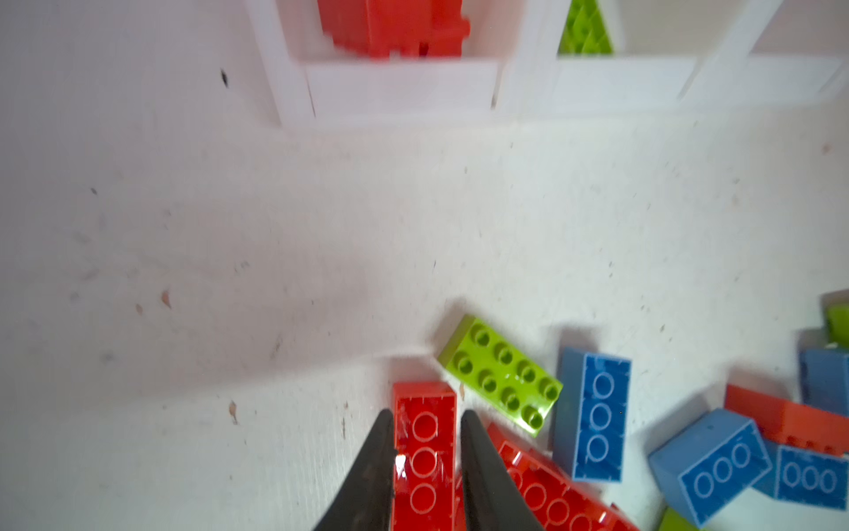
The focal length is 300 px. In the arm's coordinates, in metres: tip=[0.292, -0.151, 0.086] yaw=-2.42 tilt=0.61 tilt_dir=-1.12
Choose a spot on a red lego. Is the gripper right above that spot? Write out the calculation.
Red lego: at (426, 402)
Where the gripper would land: (398, 373)
Gap right in the image ≈ 0.012 m
Gap up in the image ≈ -0.009 m
Image right, in the arm's axes = (cos(yaw), sin(yaw)) = (cos(-2.42), sin(-2.42)) = (-0.751, -0.661)
Image up, in the arm's axes = (-sin(yaw), cos(yaw)) = (0.661, -0.751)
Move = gap right * image right + gap up * image up = 0.012 * (-0.751, -0.661) + (-0.009) * (0.661, -0.751) = (-0.015, -0.001) m
New position = tip + move = (0.292, -0.151) + (-0.015, -0.001) = (0.277, -0.152) m
Length of the move = sqrt((-0.015)^2 + (-0.001)^2) = 0.015 m
Lined up (within 0.02 m)? 0.015 < 0.02, so yes
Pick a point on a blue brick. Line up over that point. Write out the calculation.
Blue brick: at (712, 461)
Where the gripper would land: (398, 373)
Gap right in the image ≈ 0.190 m
Gap up in the image ≈ -0.054 m
Image right, in the arm's axes = (cos(yaw), sin(yaw)) = (cos(-2.42), sin(-2.42)) = (-0.751, -0.661)
Image up, in the arm's axes = (-sin(yaw), cos(yaw)) = (0.661, -0.751)
Move = gap right * image right + gap up * image up = 0.190 * (-0.751, -0.661) + (-0.054) * (0.661, -0.751) = (-0.178, -0.085) m
New position = tip + move = (0.292, -0.151) + (-0.178, -0.085) = (0.114, -0.236) m
Length of the move = sqrt((-0.178)^2 + (-0.085)^2) = 0.197 m
Lined up before moving (within 0.02 m)? 0.197 >= 0.02, so no
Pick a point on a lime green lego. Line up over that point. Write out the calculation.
Lime green lego: at (487, 363)
Where the gripper would land: (398, 373)
Gap right in the image ≈ 0.047 m
Gap up in the image ≈ 0.007 m
Image right, in the arm's axes = (cos(yaw), sin(yaw)) = (cos(-2.42), sin(-2.42)) = (-0.751, -0.661)
Image up, in the arm's axes = (-sin(yaw), cos(yaw)) = (0.661, -0.751)
Move = gap right * image right + gap up * image up = 0.047 * (-0.751, -0.661) + 0.007 * (0.661, -0.751) = (-0.031, -0.036) m
New position = tip + move = (0.292, -0.151) + (-0.031, -0.036) = (0.261, -0.187) m
Length of the move = sqrt((-0.031)^2 + (-0.036)^2) = 0.048 m
Lined up before moving (within 0.02 m)? 0.048 >= 0.02, so no
